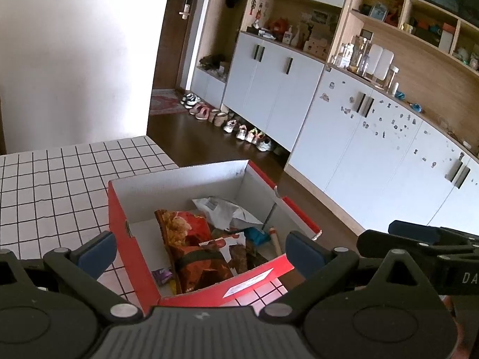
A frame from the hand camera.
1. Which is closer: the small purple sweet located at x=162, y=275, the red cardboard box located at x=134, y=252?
The red cardboard box
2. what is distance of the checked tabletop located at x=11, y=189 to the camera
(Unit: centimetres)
~44.4 centimetres
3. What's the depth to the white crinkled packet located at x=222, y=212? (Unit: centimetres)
~47.5 centimetres
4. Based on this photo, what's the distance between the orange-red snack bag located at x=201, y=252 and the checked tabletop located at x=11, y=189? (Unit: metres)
~0.421 metres
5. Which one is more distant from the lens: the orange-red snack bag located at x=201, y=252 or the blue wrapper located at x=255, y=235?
The blue wrapper
